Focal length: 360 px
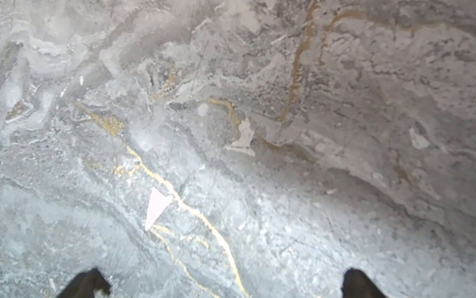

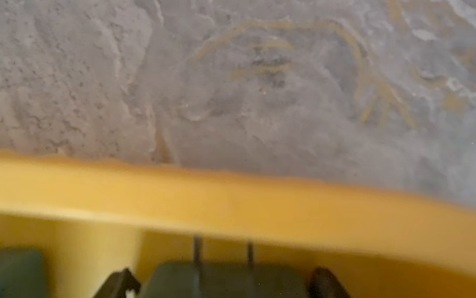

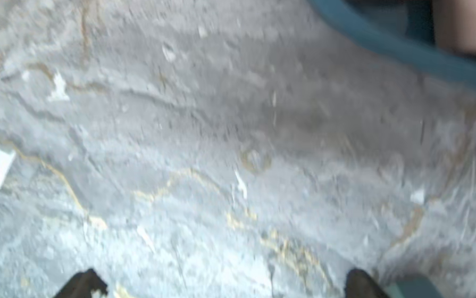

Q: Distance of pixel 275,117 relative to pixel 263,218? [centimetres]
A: about 5 cm
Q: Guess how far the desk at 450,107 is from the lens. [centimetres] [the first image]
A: about 12 cm
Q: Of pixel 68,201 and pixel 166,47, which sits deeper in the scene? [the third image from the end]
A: pixel 68,201
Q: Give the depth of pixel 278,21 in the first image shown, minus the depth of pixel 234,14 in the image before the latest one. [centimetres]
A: 2 cm
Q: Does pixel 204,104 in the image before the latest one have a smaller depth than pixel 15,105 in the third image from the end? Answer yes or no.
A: yes
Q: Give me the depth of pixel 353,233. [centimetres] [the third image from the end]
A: about 14 cm
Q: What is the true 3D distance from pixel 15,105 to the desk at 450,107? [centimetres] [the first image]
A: about 18 cm
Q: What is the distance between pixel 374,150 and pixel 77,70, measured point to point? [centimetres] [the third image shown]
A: about 15 cm
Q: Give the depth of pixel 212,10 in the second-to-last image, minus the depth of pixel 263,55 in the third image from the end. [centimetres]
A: -3 cm
